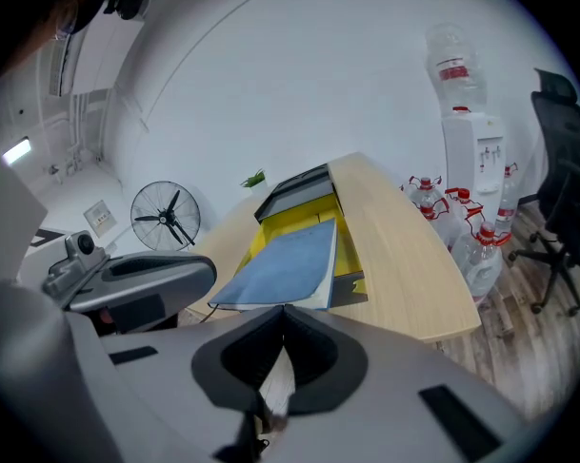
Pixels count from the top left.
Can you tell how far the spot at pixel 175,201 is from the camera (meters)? The z-distance from the camera to the spot at pixel 175,201 is 1.200 m.
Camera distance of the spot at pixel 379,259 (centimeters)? The spot at pixel 379,259 is at a depth of 17.9 cm.
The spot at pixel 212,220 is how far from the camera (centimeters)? The depth of the spot at pixel 212,220 is 151.3 cm.
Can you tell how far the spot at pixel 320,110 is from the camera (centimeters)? The distance from the camera to the spot at pixel 320,110 is 71.5 cm.
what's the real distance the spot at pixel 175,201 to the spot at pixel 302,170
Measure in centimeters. The real-world distance between the spot at pixel 175,201 and the spot at pixel 302,170 is approximately 125.6 cm.
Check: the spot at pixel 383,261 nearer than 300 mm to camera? Yes
